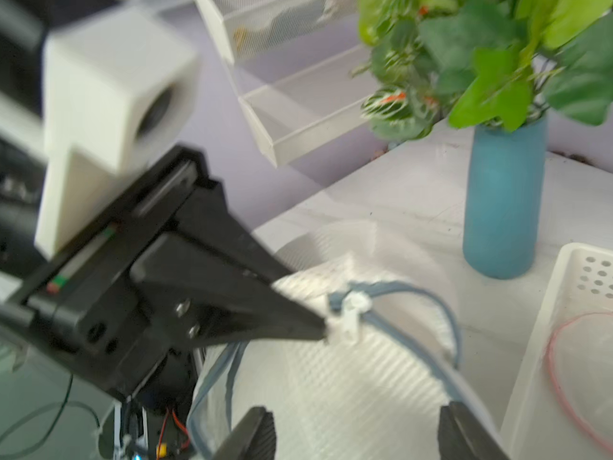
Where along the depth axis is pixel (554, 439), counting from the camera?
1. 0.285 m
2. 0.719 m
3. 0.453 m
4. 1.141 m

1. 0.285 m

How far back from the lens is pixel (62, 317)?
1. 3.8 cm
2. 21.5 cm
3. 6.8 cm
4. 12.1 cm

4. 12.1 cm

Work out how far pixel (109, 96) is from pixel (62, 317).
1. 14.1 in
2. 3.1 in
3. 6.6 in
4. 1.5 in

2. 3.1 in

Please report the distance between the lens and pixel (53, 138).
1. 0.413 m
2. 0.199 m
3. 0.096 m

3. 0.096 m

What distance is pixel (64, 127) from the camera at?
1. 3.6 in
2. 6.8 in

1. 3.6 in

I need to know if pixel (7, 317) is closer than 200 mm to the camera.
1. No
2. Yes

2. Yes

